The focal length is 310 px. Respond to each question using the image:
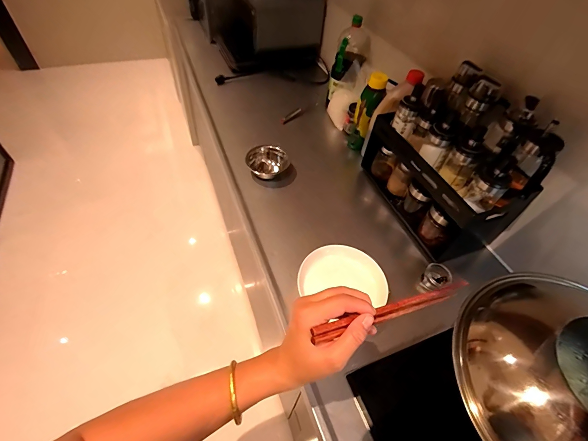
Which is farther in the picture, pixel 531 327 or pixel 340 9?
pixel 340 9

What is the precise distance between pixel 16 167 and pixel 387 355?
2453 mm

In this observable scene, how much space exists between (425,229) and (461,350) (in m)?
0.392

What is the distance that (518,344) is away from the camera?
1.599 ft

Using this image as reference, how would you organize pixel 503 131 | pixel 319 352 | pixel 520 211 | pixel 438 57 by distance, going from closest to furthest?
pixel 319 352, pixel 503 131, pixel 520 211, pixel 438 57

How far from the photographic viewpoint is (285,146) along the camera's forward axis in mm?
1141

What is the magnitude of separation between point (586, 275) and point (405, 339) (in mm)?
424

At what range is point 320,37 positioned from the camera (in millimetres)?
1430

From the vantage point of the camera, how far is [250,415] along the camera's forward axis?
124.6 cm

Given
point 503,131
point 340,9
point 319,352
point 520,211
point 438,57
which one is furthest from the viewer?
point 340,9

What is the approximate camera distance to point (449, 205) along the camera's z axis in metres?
0.691

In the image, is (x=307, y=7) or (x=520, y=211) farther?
(x=307, y=7)

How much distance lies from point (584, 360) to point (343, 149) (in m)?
0.870

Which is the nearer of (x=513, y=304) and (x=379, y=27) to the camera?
(x=513, y=304)

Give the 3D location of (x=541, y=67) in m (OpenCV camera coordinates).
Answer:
(0.483, -0.298, 0.598)

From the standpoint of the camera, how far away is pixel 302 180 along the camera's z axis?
0.950 metres

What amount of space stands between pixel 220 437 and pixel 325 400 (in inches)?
34.84

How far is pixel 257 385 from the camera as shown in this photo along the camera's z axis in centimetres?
32.1

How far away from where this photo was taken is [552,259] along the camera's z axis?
0.692 metres

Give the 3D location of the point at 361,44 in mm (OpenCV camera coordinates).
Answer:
(245, -641, 1121)

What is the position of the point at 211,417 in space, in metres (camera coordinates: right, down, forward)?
(-0.085, 0.202, 0.316)

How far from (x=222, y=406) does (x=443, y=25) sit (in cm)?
117.2

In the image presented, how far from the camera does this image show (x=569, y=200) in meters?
0.648
